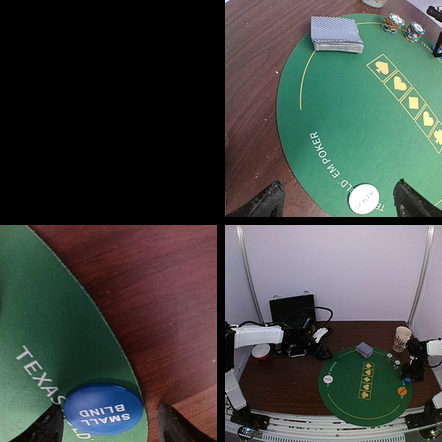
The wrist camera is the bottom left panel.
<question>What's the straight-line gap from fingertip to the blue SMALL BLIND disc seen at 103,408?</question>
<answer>Around 1.2 centimeters, I'd say.</answer>
